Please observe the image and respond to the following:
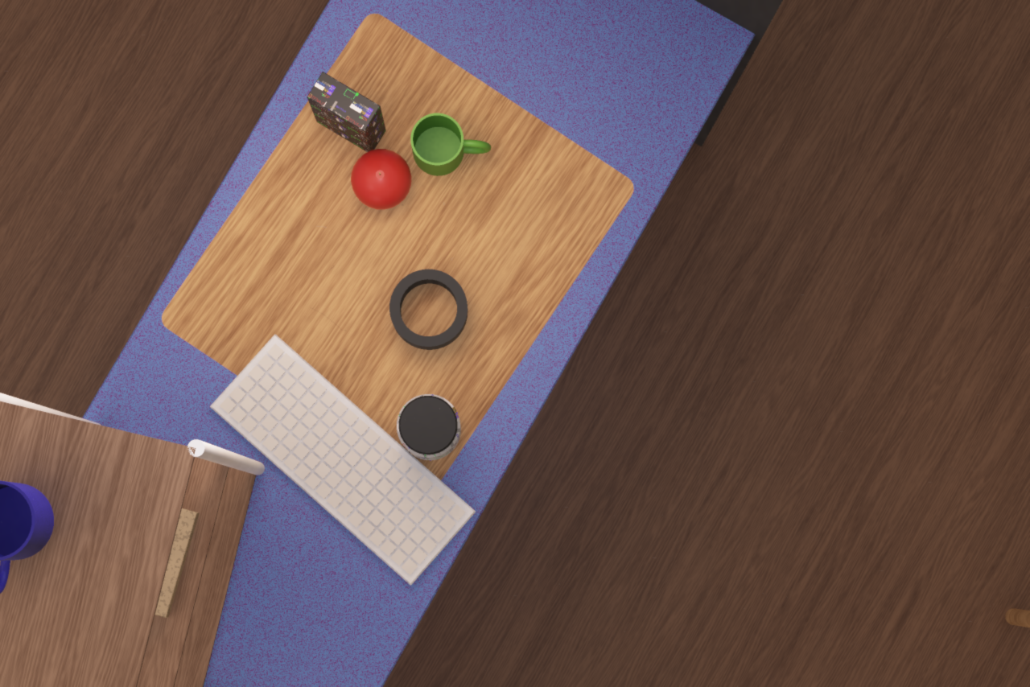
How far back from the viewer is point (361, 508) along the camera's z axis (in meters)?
2.90

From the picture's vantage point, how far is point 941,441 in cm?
376.4

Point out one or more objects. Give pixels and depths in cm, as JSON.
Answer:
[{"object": "keyboard", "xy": [343, 459], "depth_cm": 290.9}, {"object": "mug", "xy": [442, 144], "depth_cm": 296.0}]

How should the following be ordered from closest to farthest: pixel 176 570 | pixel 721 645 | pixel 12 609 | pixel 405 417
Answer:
pixel 12 609 → pixel 176 570 → pixel 405 417 → pixel 721 645

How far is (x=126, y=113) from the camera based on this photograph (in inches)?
149.42

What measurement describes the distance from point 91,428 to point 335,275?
0.71 meters

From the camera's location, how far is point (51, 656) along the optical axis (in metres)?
2.27

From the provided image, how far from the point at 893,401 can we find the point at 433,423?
122.4 cm

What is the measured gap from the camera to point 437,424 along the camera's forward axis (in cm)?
280.7

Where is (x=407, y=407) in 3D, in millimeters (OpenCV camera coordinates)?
(-138, 82, 2808)

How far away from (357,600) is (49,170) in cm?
123.9

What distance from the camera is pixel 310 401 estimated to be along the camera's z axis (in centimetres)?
291.3

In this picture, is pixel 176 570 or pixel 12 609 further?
pixel 176 570

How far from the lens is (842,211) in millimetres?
3798

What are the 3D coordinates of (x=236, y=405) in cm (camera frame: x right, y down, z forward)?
(-37.0, 8.3, 291.4)

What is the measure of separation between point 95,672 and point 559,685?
155.6cm

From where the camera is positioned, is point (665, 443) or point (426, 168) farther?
point (665, 443)

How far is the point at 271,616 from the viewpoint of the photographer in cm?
290.3
